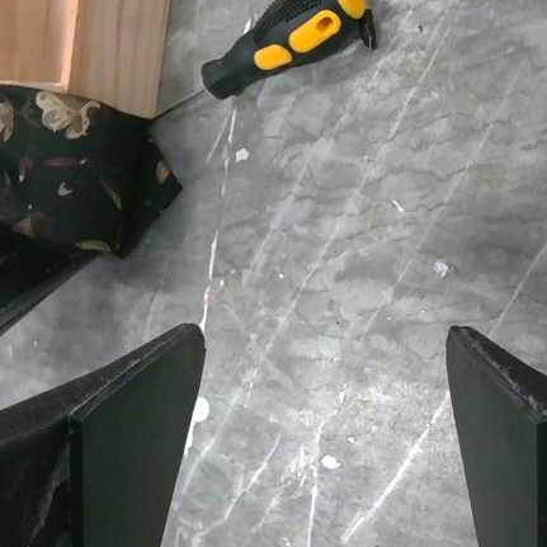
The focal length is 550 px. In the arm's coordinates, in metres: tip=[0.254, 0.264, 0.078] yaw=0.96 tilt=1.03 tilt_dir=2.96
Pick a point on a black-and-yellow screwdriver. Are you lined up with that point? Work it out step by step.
Black-and-yellow screwdriver: pixel (310, 23)
Where the gripper would land, going straight down: (433, 323)
Gap right in the image ≈ -0.036 m
Gap up in the image ≈ 0.113 m
Image right, in the arm's axes = (cos(yaw), sin(yaw)) = (cos(0.96), sin(0.96)) = (0.574, 0.819)
Image up, in the arm's axes = (-sin(yaw), cos(yaw)) = (-0.819, 0.574)
Move = gap right * image right + gap up * image up = -0.036 * (0.574, 0.819) + 0.113 * (-0.819, 0.574) = (-0.113, 0.035) m
New position = tip + move = (0.254, 0.264) + (-0.113, 0.035) = (0.141, 0.299) m
Length of the move = sqrt((-0.113)^2 + 0.035^2) = 0.118 m
Lined up (within 0.02 m)? 0.118 >= 0.02, so no
